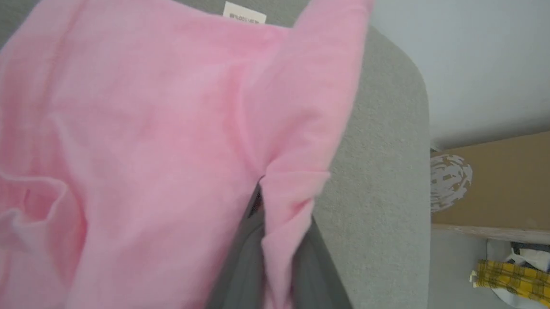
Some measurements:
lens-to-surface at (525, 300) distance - 87.9 centimetres.
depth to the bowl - Not in the image.
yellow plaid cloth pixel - (529, 277)
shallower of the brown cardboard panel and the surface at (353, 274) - The surface at (353, 274).
